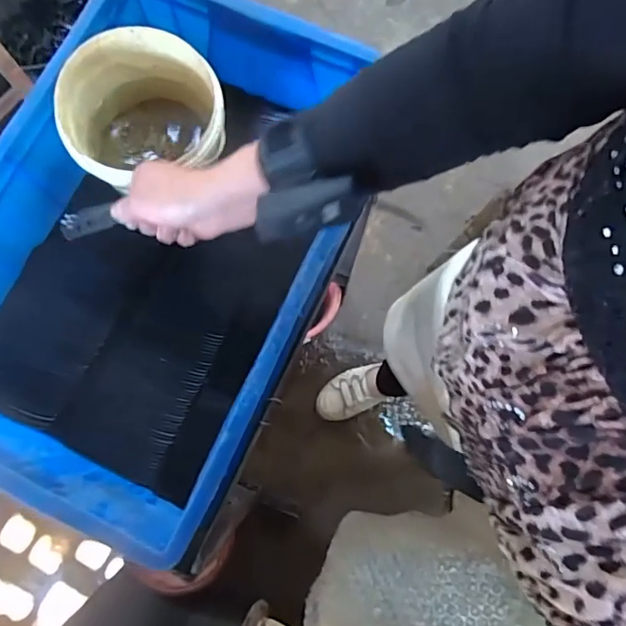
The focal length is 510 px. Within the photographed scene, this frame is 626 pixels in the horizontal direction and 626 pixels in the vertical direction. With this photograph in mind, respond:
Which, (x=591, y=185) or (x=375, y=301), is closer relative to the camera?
(x=591, y=185)

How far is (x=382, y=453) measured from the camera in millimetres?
1205

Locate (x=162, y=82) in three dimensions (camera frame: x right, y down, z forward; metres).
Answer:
(-0.174, -0.264, 0.564)

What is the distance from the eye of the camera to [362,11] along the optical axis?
146.3cm

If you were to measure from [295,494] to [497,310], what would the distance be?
0.999m

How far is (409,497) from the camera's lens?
1163mm

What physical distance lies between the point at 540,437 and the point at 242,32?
524mm

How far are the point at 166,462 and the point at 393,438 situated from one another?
74.1 cm

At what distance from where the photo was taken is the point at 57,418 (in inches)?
21.90

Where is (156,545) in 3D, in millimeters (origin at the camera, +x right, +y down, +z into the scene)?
(-130, 191, 428)

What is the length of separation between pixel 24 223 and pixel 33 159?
81 millimetres

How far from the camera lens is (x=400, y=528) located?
652 millimetres

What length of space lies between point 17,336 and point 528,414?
0.556 m

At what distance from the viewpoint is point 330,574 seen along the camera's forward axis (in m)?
0.572

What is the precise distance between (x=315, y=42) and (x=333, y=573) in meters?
0.565

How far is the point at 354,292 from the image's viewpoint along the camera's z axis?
128.5 cm

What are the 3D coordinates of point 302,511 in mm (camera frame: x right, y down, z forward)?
(-25, 421, 1117)

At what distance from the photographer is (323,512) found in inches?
44.40

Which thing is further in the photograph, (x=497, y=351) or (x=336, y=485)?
(x=336, y=485)

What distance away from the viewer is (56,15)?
126.3 cm

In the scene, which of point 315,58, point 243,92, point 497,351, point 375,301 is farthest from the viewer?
point 375,301

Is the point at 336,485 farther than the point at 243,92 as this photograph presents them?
Yes

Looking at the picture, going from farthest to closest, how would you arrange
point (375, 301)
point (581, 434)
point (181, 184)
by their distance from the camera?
point (375, 301), point (181, 184), point (581, 434)
